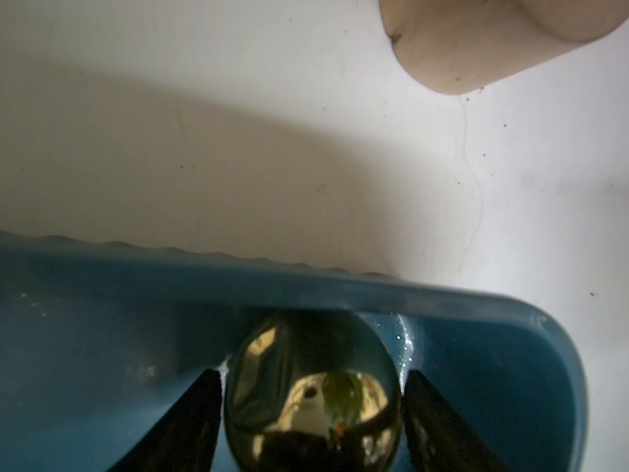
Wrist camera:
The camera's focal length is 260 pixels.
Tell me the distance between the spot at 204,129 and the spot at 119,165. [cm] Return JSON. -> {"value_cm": 3.0}
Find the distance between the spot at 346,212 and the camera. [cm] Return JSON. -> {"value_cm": 11.4}
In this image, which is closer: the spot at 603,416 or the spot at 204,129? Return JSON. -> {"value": "spot at 204,129"}
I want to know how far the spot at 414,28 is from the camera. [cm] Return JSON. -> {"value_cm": 9.8}
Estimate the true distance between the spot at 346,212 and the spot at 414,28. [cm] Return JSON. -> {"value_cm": 6.9}
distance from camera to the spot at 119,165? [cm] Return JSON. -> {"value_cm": 8.8}
